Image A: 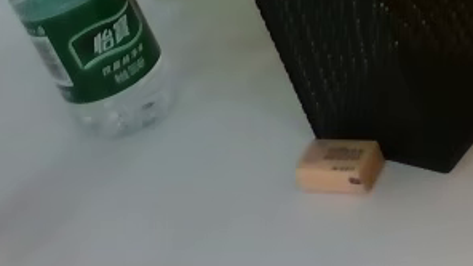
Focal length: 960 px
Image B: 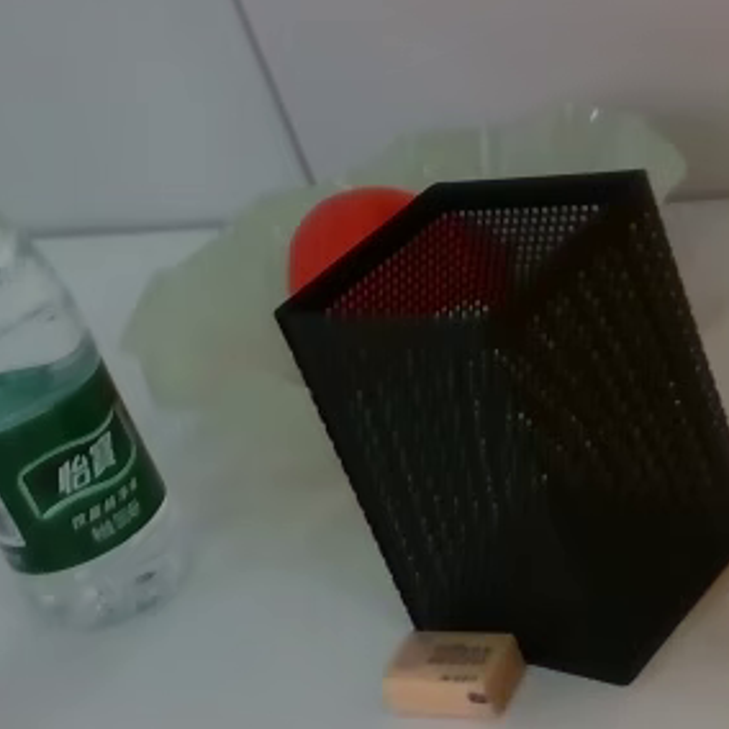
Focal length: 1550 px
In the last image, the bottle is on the left.
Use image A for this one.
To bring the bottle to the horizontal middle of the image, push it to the right.
